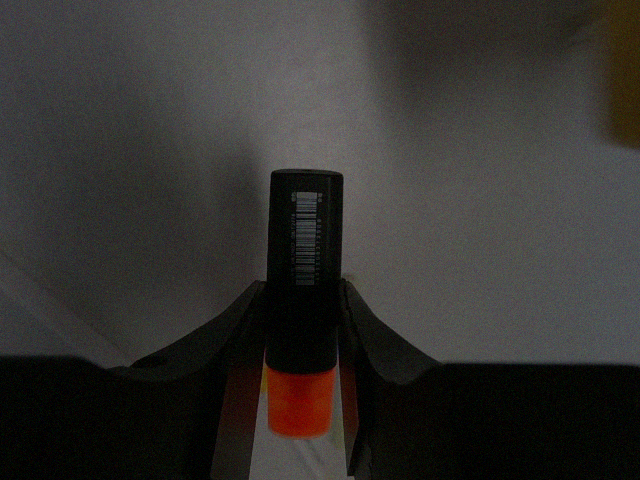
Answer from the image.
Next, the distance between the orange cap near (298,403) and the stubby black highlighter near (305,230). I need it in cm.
6.1cm
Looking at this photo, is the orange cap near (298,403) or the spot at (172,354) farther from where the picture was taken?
the orange cap near (298,403)
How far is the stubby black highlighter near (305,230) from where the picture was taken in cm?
12.9cm
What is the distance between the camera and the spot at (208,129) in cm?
19.8cm
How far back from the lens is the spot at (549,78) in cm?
24.0cm
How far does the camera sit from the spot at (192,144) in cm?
19.8cm
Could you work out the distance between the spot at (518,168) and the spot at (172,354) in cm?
24.6cm
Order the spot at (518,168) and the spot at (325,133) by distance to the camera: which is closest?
the spot at (325,133)
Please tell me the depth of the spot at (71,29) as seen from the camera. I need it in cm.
17.2cm
